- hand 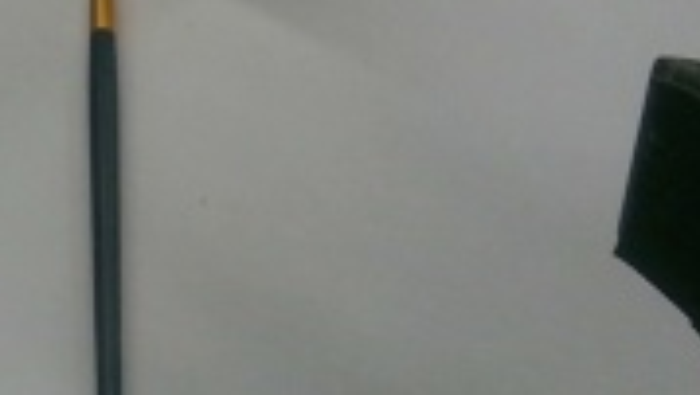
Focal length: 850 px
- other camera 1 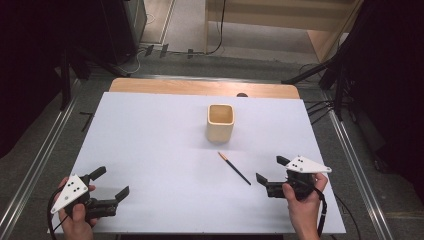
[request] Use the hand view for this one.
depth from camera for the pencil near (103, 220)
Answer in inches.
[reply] 7.7 inches.
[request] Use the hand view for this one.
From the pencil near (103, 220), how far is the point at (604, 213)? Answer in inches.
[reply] 4.6 inches.
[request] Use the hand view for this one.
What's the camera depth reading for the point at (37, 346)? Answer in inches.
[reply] 7.0 inches.
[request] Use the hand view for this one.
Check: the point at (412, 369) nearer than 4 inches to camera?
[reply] Nope.
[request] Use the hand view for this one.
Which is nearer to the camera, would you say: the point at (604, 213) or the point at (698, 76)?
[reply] The point at (698, 76).
